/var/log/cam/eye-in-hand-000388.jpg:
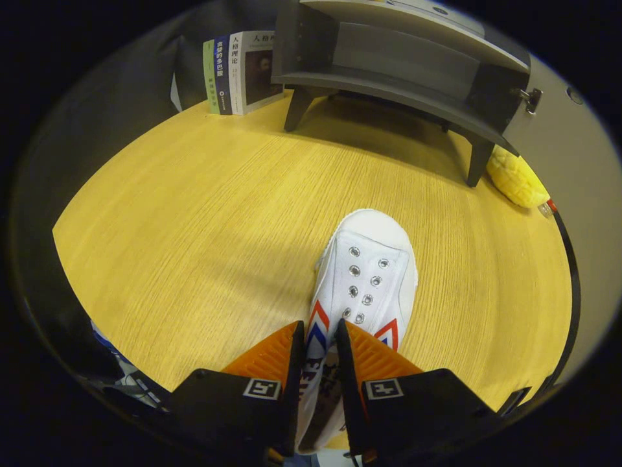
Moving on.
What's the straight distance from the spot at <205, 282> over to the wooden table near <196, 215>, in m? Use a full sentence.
The distance from the spot at <205, 282> to the wooden table near <196, 215> is 0.081m.
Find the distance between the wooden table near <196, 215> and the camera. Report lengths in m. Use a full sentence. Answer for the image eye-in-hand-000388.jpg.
The wooden table near <196, 215> lies at roughly 0.193m from the camera.
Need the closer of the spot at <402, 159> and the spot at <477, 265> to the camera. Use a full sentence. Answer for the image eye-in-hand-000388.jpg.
Of the two, the spot at <402, 159> and the spot at <477, 265>, the one nearest the camera is the spot at <477, 265>.
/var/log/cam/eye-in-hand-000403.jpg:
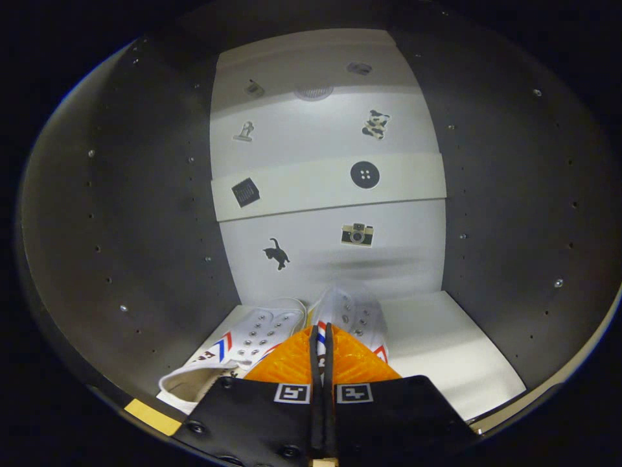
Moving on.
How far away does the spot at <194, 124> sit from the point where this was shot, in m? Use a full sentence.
The range from the camera to the spot at <194, 124> is 0.247m.
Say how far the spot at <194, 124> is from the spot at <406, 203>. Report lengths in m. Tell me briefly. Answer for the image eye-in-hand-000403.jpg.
Straight-line distance, the spot at <194, 124> to the spot at <406, 203>: 0.348m.
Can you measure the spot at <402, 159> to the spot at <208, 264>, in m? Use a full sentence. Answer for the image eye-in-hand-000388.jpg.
The spot at <402, 159> and the spot at <208, 264> sit about 0.262m from each other.
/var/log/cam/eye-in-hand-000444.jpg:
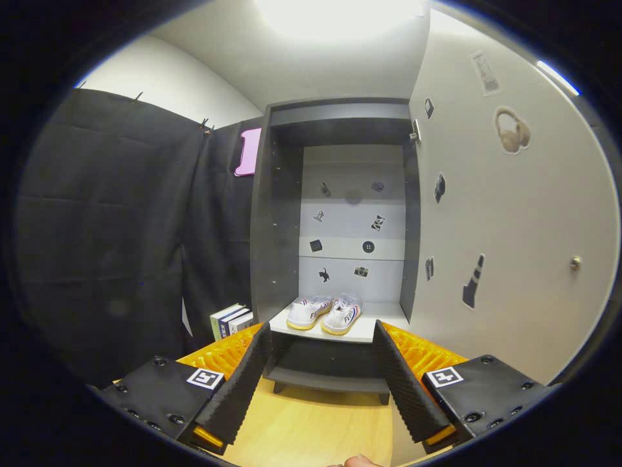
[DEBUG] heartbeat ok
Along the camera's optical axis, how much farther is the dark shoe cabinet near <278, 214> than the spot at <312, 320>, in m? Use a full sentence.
The difference in camera distance, the dark shoe cabinet near <278, 214> minus the spot at <312, 320>, is 0.091m.
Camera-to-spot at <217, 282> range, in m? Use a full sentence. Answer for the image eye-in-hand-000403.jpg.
The range from the camera to the spot at <217, 282> is 0.292m.
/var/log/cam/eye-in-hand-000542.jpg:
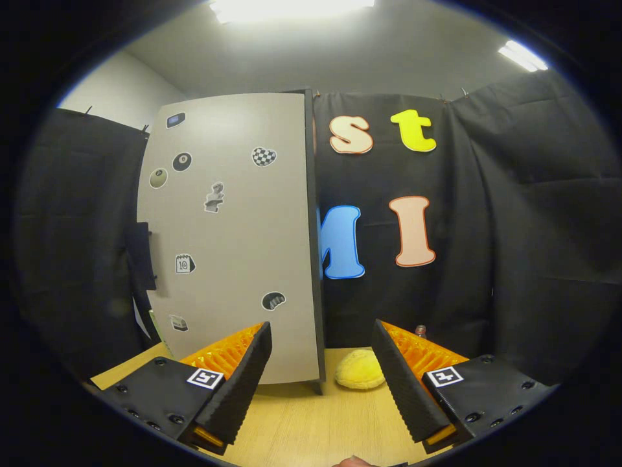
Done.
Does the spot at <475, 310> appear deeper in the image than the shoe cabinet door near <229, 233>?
Yes.
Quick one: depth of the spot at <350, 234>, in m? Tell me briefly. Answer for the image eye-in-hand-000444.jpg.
Measured from the camera, the spot at <350, 234> is 0.691m away.
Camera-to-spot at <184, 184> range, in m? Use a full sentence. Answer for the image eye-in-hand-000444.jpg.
Seen from the camera, the spot at <184, 184> lies at a depth of 1.027m.
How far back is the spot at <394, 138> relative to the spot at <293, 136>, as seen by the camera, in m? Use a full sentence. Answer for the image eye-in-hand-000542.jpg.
Along the optical axis, the spot at <394, 138> lies beyond the spot at <293, 136> by 0.426m.
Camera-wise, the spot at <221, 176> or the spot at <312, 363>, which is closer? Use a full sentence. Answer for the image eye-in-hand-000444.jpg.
Weighing the spot at <221, 176> against the spot at <312, 363> for camera distance, the nearer is the spot at <312, 363>.
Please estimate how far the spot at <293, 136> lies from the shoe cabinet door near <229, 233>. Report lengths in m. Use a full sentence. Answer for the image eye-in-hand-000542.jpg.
The straight-line distance between the spot at <293, 136> and the shoe cabinet door near <229, 233> is 0.250m.
